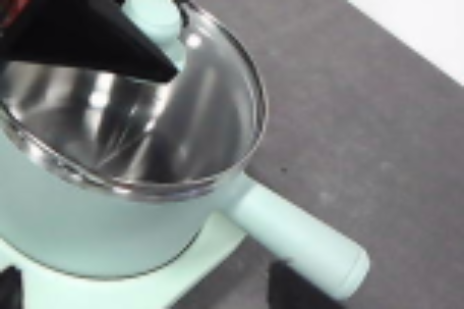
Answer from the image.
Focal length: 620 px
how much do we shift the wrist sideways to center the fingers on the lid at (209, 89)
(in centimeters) 4 cm right.
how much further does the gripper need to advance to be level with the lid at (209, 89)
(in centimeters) Approximately 25 cm.
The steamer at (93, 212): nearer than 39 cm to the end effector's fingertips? Yes.
